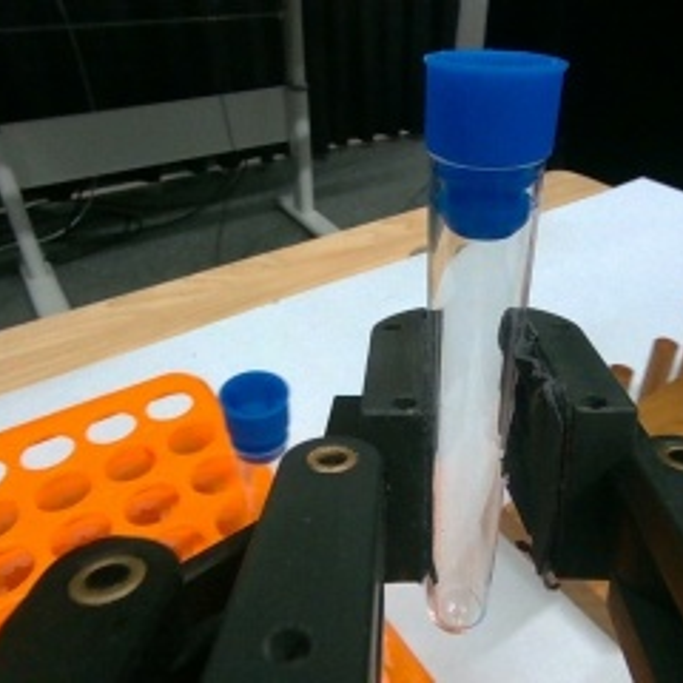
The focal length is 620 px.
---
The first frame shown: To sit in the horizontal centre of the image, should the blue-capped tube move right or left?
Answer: Left.
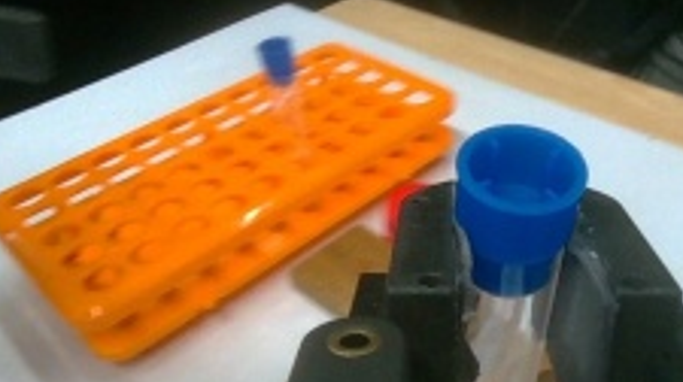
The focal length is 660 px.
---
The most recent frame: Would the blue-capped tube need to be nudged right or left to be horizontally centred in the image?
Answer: Left.
